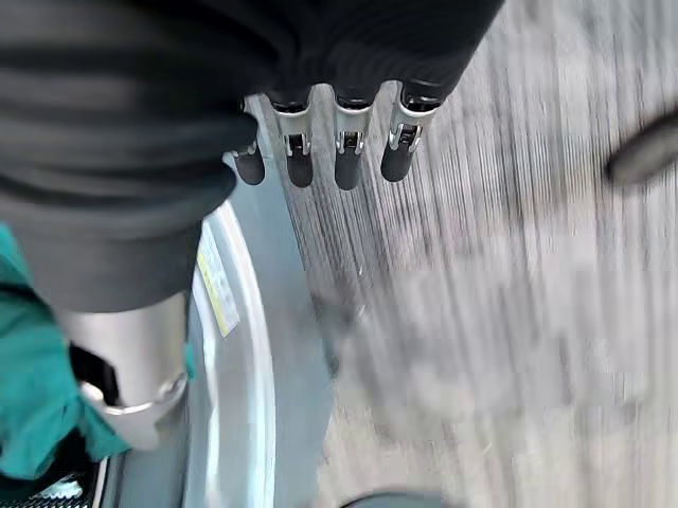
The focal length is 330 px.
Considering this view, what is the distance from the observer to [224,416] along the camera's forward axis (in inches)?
8.01

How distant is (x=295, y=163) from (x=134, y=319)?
98 mm

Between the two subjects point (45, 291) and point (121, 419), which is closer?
point (45, 291)

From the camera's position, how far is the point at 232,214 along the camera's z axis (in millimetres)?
217

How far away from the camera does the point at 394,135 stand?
122 mm

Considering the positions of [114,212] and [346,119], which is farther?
[346,119]

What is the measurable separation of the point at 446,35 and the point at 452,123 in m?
0.386

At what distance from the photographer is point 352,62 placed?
7.1 centimetres

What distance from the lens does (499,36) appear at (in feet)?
1.205

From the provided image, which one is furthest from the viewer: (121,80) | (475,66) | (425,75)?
(475,66)

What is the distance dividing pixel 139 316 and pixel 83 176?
0.117 ft

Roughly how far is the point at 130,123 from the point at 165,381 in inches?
2.59

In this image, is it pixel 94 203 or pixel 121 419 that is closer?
pixel 94 203

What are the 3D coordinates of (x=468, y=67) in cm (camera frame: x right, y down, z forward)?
(16.7, -23.1, 38.2)

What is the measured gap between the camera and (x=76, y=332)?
0.075m

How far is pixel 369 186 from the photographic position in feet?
1.465

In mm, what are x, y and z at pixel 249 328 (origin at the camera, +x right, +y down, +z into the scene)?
(-49, 40, 224)

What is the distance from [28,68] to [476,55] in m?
0.449

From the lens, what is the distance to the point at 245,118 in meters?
0.073

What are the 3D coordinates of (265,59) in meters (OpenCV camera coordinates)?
(-0.011, -0.041, 0.066)

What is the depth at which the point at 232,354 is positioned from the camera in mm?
211

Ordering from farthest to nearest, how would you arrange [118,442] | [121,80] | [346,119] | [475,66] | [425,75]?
[475,66] > [118,442] > [346,119] > [425,75] > [121,80]

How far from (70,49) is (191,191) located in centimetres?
2.7
